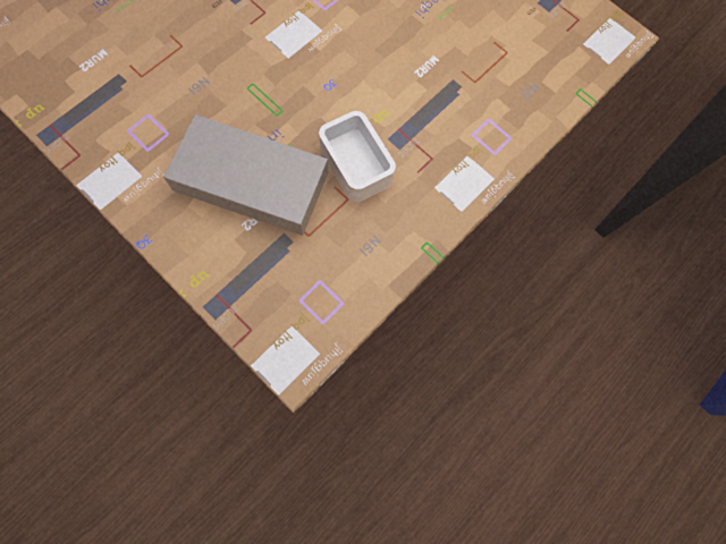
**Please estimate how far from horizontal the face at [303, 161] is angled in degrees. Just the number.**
0

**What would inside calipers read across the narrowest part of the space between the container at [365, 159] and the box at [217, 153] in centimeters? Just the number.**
0.6

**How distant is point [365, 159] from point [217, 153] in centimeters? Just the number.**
19.5

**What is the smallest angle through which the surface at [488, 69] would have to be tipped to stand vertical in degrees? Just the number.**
90

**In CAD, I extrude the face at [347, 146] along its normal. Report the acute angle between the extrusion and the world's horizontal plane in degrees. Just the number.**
90

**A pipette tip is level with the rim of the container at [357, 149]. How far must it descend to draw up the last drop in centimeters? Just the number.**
3.5

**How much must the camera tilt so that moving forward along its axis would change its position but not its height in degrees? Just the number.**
74

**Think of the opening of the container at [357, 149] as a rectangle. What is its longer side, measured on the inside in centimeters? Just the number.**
9.0

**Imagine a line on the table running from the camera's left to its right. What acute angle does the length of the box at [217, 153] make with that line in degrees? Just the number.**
19

